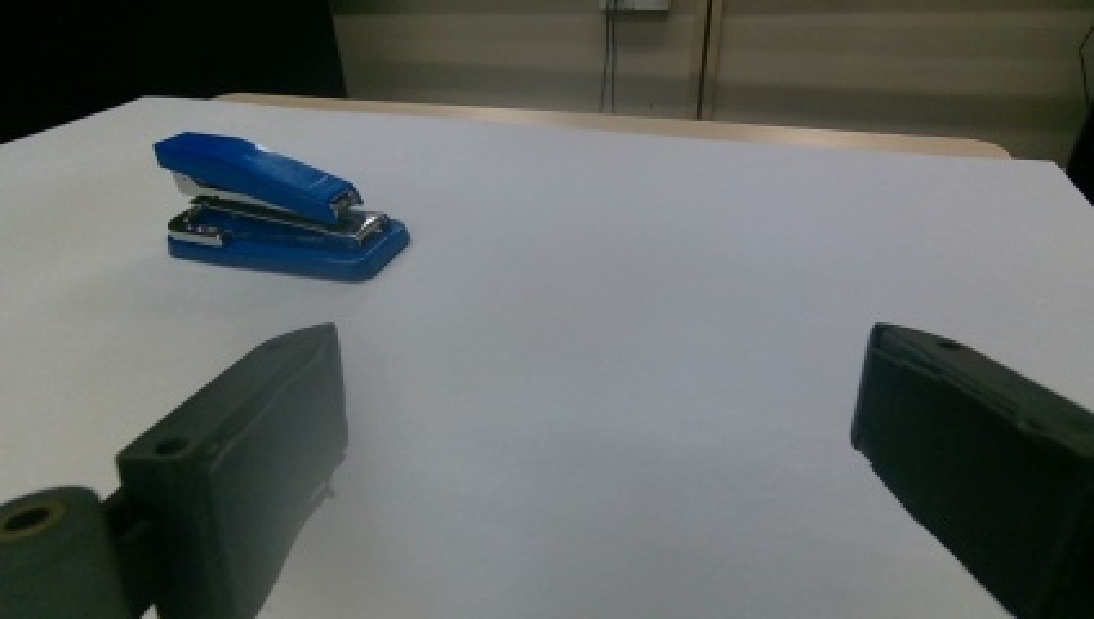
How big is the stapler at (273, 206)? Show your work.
Actual size ≈ 12.3 cm
Opposite edges: (185, 195), (400, 223)
Size in pixels = sqrt((400 - 185)^2 + (223 - 195)^2) = 217 px
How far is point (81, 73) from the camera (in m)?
0.813
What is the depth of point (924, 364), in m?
0.078
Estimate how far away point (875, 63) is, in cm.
127.2
